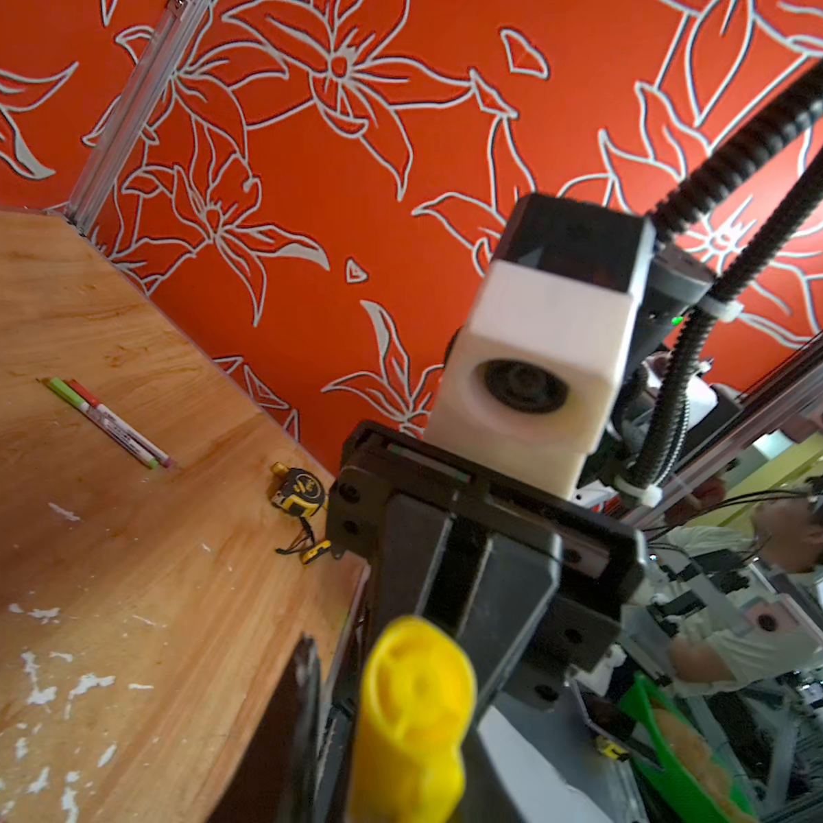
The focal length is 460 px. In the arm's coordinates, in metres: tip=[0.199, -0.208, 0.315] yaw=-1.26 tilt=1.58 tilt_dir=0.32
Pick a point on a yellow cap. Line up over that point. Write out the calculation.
Yellow cap: at (417, 687)
Spot straight below the gripper: below the image
Gap right in the image: about -0.009 m
Gap up in the image: about -0.021 m (as if seen from straight overhead; perspective puts the point's pixel above the landing spot)
Image right, in the arm's axes = (cos(yaw), sin(yaw)) = (cos(-1.26), sin(-1.26)) = (0.306, -0.952)
Image up, in the arm's axes = (-sin(yaw), cos(yaw)) = (0.952, 0.306)
Move = gap right * image right + gap up * image up = -0.009 * (0.306, -0.952) + (-0.021) * (0.952, 0.306) = (-0.023, 0.002) m
Goal = tip + move = (0.199, -0.208) + (-0.023, 0.002) = (0.176, -0.206) m
Length of the move = sqrt((-0.023)^2 + 0.002^2) = 0.023 m
Lined up to begin with (within 0.02 m)? 0.023 >= 0.02, so no
